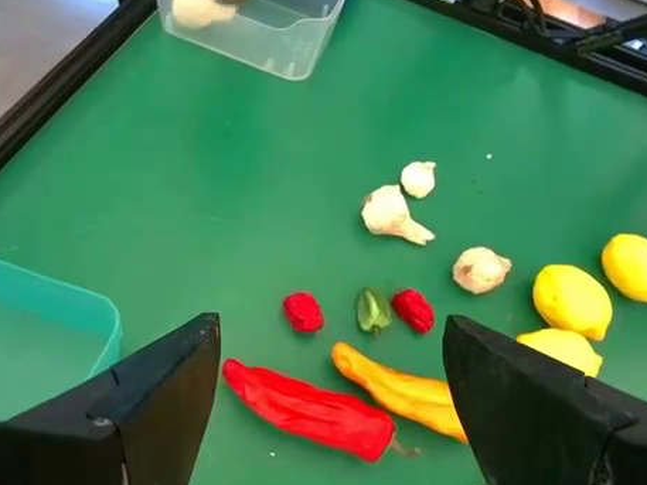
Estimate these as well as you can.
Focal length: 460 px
Gripper needs clearance from the white garlic bulb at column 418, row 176. Right or left? left
Will moving the gripper forward by 80 centimetres overshoot the white garlic bulb at the fingertips? yes
Against the white garlic bulb as a reference, what is the depth of the red pepper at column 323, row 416 relative to the camera? Answer farther or closer. closer
